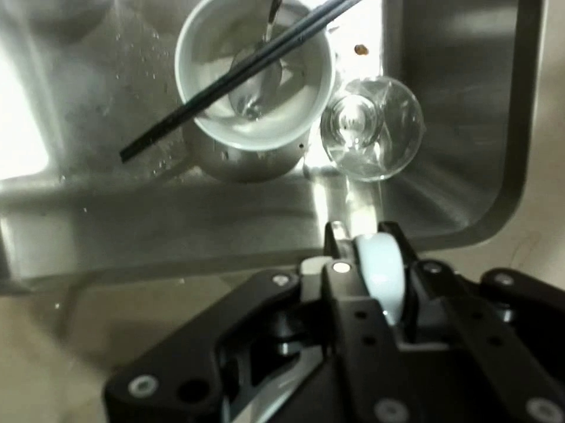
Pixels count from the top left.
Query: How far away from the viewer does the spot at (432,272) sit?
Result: 0.125 metres
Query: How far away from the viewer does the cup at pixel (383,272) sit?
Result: 0.135 metres
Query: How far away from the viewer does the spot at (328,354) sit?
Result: 0.107 metres
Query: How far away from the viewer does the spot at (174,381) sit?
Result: 0.085 metres
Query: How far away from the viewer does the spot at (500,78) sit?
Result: 0.230 metres
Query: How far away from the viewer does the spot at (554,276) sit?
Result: 0.235 metres
